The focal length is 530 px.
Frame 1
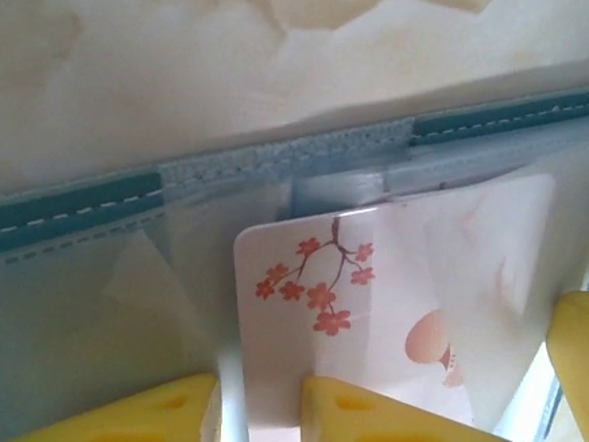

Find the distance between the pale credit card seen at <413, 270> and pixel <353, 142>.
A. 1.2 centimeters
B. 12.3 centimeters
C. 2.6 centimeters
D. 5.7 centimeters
C
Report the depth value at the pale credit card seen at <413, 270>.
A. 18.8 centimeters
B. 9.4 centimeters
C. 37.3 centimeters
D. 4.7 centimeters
B
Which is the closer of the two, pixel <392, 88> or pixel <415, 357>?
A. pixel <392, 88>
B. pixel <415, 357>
A
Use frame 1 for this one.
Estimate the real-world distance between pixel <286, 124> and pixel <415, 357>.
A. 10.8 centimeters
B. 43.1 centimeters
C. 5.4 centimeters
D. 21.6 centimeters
C
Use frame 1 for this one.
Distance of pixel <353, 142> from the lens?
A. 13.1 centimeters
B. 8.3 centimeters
B
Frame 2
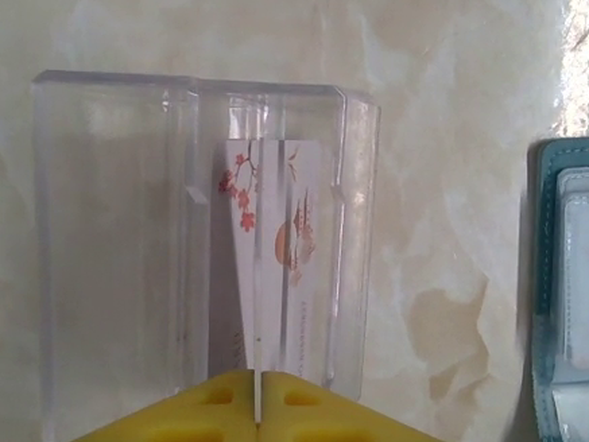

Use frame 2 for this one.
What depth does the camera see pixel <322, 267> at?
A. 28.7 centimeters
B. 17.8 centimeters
B
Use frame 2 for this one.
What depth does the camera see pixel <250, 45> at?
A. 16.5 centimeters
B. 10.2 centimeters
A
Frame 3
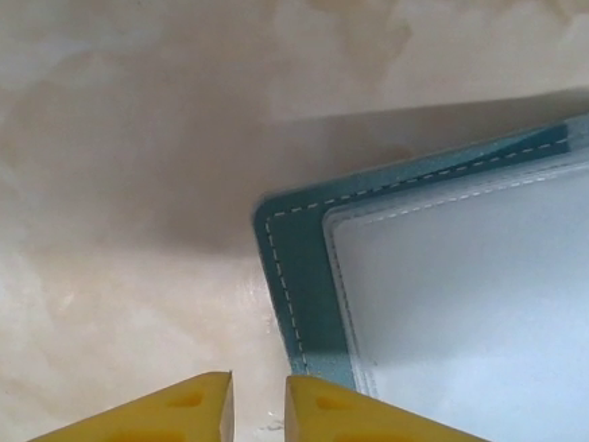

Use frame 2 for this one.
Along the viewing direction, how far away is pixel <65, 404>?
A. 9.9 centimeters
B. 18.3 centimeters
B
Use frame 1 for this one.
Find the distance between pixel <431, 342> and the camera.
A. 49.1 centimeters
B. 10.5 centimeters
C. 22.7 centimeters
B
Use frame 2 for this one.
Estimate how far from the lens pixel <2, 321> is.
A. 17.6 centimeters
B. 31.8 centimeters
A
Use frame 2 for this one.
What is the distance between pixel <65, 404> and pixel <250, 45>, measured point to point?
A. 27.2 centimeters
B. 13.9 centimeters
B
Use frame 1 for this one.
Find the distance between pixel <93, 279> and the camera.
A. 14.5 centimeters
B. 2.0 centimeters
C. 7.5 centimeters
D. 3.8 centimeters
C
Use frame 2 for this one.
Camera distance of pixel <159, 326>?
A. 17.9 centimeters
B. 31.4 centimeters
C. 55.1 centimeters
A
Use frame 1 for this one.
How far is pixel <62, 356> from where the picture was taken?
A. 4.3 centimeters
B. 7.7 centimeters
B
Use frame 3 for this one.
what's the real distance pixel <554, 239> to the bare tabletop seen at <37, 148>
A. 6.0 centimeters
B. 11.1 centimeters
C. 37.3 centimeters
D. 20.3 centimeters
B
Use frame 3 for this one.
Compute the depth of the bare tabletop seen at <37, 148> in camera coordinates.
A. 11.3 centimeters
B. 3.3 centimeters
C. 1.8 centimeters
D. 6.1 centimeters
A
